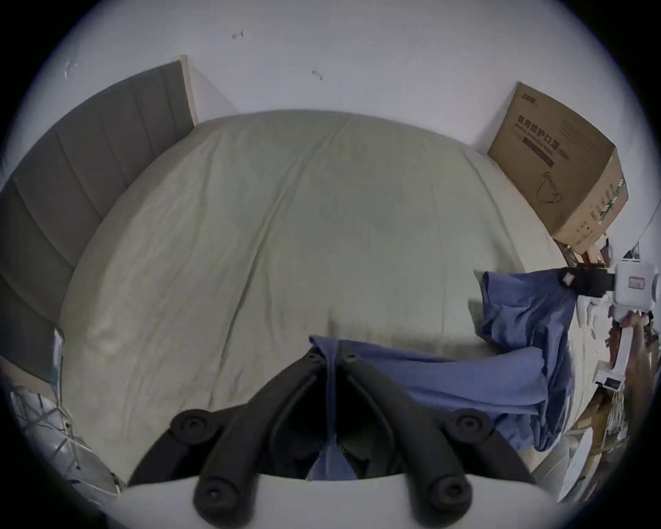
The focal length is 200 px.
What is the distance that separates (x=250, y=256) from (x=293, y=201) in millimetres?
123

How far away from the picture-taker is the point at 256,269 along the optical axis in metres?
0.242

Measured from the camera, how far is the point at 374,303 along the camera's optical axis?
231 millimetres

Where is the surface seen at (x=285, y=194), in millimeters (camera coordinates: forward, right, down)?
(324, -80, -125)

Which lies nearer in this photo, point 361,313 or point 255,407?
point 255,407

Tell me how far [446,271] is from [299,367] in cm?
26.3

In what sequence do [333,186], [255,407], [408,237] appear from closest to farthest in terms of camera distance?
[255,407] → [408,237] → [333,186]

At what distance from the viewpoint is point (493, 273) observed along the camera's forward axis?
248mm

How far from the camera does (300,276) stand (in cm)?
24.2

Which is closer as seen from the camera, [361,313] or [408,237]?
[361,313]

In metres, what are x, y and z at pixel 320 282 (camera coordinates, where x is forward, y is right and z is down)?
(0.240, -0.013, 0.021)

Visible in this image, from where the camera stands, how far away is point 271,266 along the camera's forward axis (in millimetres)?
247

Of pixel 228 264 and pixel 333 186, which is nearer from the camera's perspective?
pixel 228 264

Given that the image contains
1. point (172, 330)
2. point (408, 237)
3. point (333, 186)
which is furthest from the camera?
point (333, 186)

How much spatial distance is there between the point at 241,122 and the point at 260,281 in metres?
0.705

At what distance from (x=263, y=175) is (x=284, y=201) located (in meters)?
0.103

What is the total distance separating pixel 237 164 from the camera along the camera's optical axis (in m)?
0.381

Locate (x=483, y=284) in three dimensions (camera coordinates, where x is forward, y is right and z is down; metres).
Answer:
(0.255, 0.249, 0.032)

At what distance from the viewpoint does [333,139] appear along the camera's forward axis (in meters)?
0.475

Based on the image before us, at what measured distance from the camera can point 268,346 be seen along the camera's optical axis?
0.193 m

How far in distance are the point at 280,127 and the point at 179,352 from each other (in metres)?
0.655

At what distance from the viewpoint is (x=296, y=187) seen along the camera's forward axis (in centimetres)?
33.7

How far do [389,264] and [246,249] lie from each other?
0.199 m
